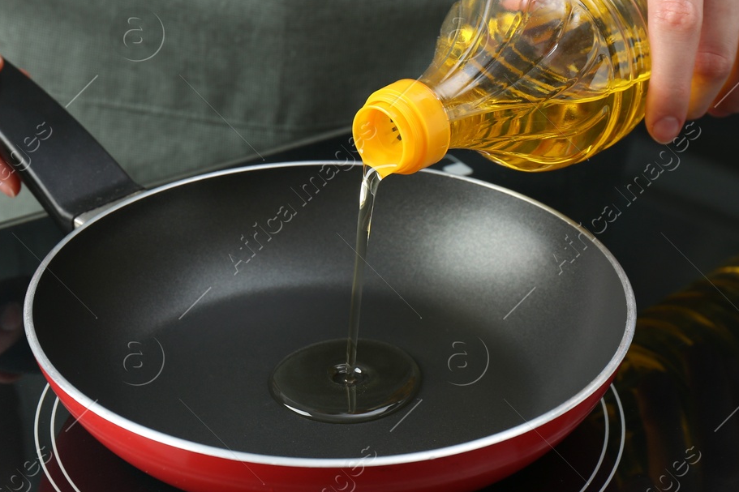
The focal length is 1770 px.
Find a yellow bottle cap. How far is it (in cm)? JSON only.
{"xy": [402, 127], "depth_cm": 63.6}
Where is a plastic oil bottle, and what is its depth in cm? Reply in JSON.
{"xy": [591, 43], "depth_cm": 71.3}
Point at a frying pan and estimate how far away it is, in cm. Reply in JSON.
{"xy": [280, 287], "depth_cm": 76.3}
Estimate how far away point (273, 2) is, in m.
0.94
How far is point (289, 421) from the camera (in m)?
0.68
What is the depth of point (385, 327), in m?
0.73
